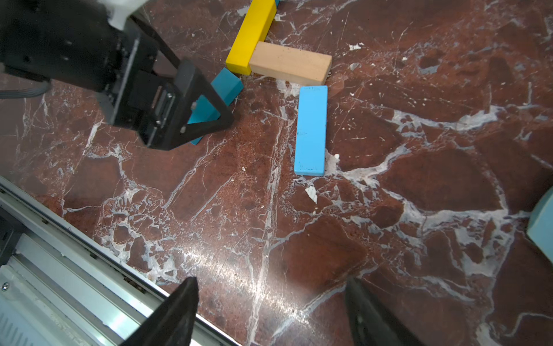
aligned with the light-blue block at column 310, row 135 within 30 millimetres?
nope

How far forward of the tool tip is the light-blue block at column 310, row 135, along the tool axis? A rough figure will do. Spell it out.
one hundred twenty-eight millimetres

